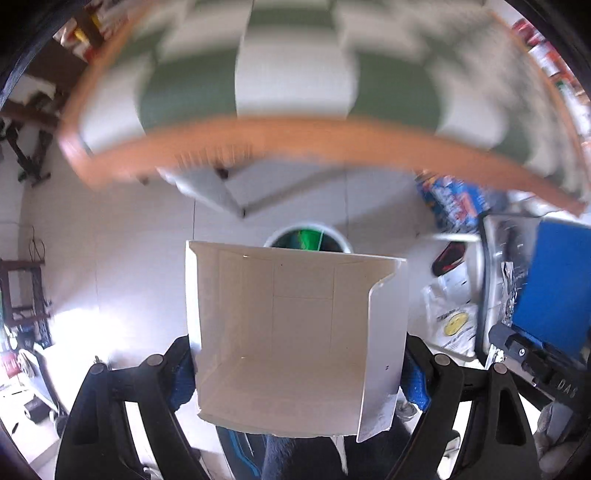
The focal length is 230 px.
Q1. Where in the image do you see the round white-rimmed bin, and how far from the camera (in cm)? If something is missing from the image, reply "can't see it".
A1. (308, 236), 56.3 cm

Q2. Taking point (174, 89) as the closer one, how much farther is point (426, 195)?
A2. Approximately 71.5 cm

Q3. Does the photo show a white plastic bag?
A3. Yes

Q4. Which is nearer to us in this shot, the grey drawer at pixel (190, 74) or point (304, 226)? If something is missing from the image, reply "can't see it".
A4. can't see it

